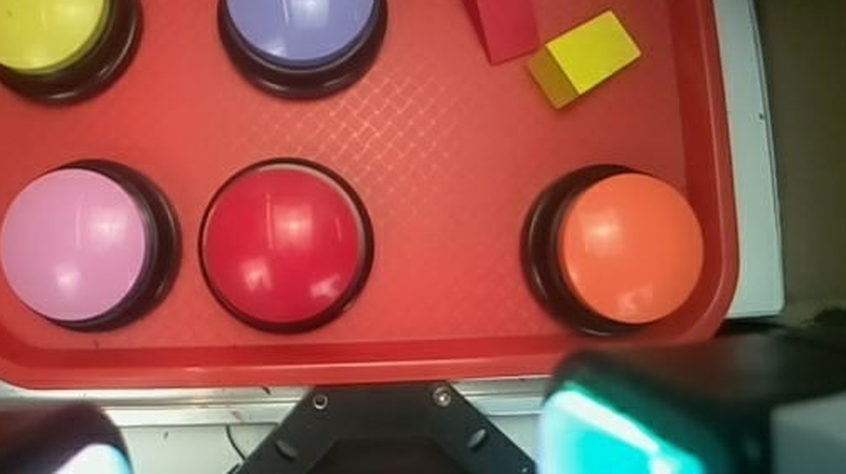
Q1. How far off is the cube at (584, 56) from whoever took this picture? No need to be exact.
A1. It's about 28 cm away.

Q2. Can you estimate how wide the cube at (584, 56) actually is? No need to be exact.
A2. The cube at (584, 56): about 3 cm.

